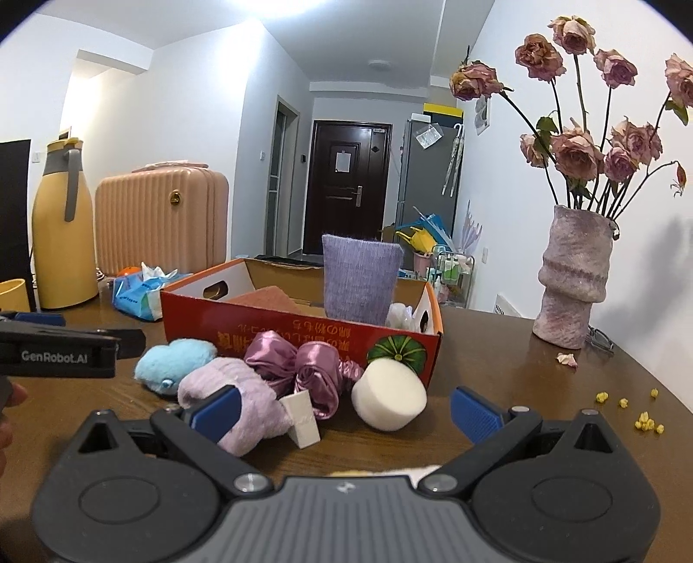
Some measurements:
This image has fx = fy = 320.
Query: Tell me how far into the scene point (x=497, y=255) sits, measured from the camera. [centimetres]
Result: I'd say 154.7 cm.
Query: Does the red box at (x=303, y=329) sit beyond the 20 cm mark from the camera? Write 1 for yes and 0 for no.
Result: 1
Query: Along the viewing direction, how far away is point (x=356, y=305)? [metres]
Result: It's about 0.352 m away.
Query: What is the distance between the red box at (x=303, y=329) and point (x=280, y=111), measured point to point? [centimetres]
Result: They're about 398.2 cm apart.
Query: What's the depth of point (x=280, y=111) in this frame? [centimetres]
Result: The camera is 333.8 cm from point (x=280, y=111).
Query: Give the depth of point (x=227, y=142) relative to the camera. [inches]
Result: 96.7 in, roughly.
